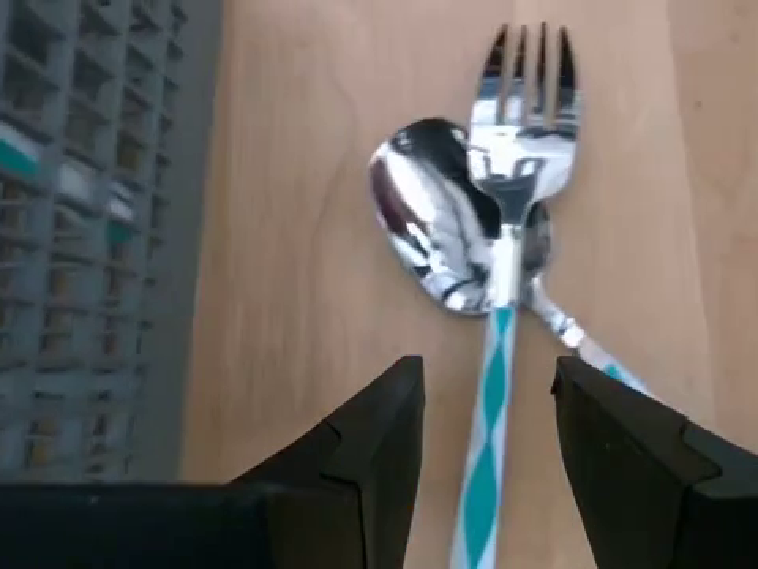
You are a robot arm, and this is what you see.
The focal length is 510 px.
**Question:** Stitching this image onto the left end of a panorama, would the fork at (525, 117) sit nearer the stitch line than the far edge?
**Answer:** yes

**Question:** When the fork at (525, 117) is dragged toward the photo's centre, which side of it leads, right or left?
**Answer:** left

